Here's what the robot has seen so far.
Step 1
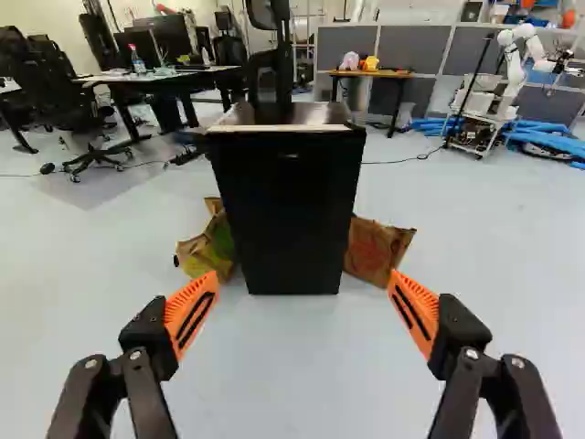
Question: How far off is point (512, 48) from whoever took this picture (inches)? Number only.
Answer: 71.7

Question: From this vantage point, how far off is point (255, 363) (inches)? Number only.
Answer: 34.4

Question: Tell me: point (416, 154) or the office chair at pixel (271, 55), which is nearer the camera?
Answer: office chair at pixel (271, 55)

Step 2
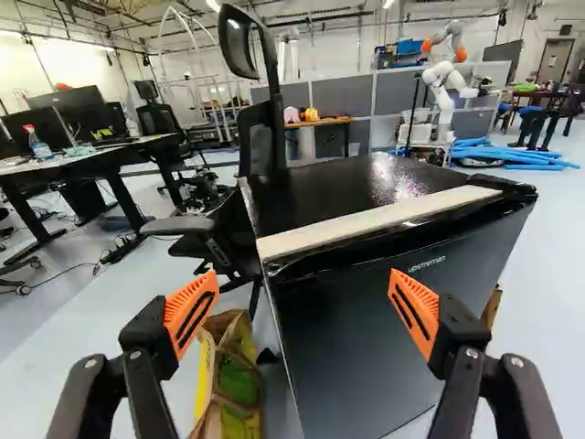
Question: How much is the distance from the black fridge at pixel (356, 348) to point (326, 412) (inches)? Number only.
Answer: 7.9

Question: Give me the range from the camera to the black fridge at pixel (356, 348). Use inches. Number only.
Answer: 14.7

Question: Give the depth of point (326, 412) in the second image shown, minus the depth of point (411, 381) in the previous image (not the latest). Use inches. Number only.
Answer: -14.8

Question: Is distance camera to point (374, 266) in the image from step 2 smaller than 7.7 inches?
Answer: No.

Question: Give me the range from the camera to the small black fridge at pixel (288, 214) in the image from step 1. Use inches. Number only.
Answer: 30.5

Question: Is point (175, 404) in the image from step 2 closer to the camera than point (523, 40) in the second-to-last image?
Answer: Yes.

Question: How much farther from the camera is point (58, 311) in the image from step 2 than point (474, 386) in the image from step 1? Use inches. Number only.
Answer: 47.3

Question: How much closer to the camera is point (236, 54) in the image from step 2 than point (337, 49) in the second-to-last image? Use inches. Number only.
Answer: 88.3

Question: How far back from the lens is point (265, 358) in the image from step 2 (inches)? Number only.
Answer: 36.8

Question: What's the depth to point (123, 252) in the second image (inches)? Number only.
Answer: 69.2

